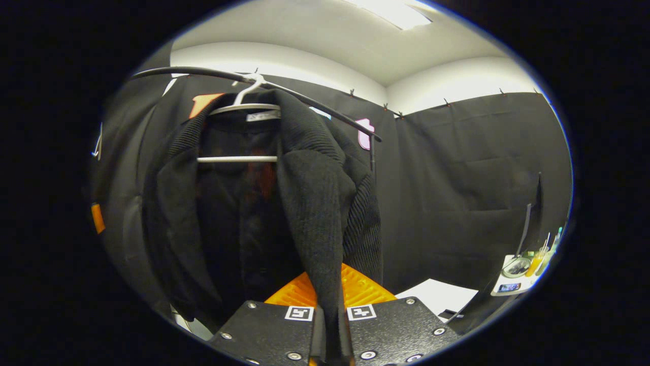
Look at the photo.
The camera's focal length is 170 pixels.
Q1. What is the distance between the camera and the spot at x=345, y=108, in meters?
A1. 1.061 meters

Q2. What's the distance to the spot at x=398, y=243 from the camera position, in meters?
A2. 1.185 meters

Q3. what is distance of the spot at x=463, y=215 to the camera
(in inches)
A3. 33.1 inches

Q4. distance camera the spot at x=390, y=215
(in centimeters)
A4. 116.6 centimeters

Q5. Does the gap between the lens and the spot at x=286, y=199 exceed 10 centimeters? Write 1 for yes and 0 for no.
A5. 1

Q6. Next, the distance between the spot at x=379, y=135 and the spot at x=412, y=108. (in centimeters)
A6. 94.2 centimeters

